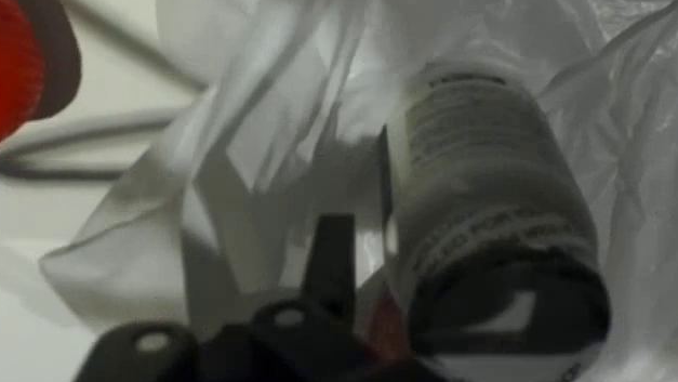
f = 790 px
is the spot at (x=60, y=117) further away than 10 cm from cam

Yes.

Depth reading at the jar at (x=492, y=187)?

15.5 cm.

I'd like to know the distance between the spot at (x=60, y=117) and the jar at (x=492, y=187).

13.1 cm.

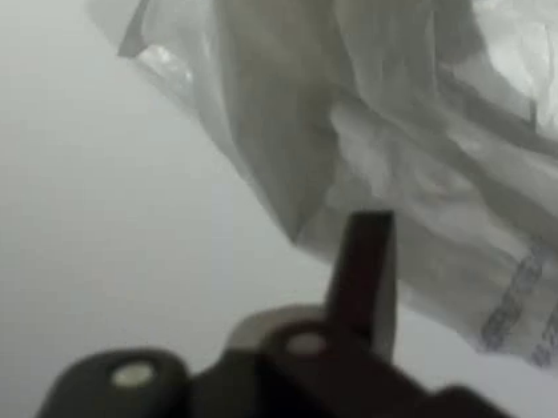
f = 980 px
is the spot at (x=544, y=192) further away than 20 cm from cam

Yes.

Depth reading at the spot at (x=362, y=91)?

27.5 cm.

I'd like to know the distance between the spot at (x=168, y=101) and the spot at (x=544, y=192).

16.7 cm.

